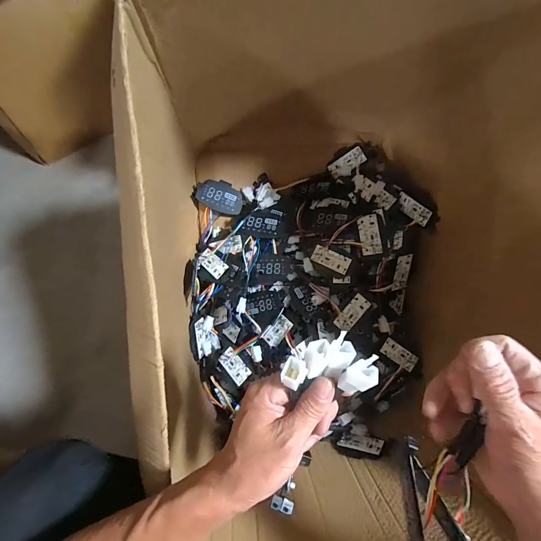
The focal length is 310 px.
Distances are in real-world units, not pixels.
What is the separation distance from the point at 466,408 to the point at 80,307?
49.10 inches

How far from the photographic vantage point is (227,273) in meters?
0.655

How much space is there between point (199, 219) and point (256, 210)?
0.146 metres

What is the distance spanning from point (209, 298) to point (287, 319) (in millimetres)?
175

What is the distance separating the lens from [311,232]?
0.696 meters

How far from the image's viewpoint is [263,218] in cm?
68.4

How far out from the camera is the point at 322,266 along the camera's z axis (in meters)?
0.675

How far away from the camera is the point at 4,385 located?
96.2cm

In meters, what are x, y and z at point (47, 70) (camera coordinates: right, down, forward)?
(-0.722, -0.648, 1.009)

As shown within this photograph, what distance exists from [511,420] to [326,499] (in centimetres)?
40.0

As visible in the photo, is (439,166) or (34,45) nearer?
(439,166)

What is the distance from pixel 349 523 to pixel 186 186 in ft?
2.185

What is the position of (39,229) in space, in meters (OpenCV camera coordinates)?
(-0.775, -0.137, 1.048)

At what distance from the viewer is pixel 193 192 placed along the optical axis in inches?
28.24

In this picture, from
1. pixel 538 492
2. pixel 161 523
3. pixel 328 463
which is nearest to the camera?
pixel 538 492

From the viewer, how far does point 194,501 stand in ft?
0.791

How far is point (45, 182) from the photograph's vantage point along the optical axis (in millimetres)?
1151

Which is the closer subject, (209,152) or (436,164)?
(436,164)

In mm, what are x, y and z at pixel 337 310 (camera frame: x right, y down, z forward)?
(138, 82, 648)

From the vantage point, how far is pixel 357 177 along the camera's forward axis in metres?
0.672

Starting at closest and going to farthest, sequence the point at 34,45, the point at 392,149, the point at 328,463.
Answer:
the point at 328,463 → the point at 392,149 → the point at 34,45

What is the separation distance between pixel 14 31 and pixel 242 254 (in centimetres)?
94.4

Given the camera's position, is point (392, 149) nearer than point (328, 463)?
No
